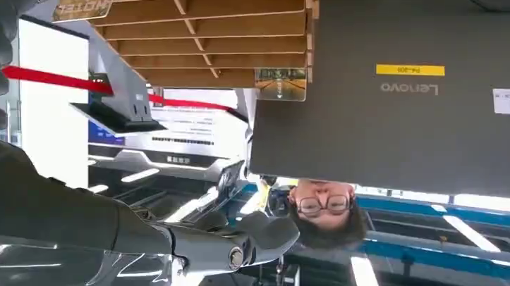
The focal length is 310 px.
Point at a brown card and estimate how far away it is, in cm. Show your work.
Position in the image: (281, 83)
Edge pixels: (255, 84), (306, 84)
Span in the image = 306 - 255 = 51 px
Physical span ≈ 5.4 cm
Depth = focal length × physical span / span in the image = 310 × 5.4 / 51 = 32.8 cm
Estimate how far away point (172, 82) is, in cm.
37.8
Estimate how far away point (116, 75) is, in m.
1.55
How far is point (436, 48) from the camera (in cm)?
36.4
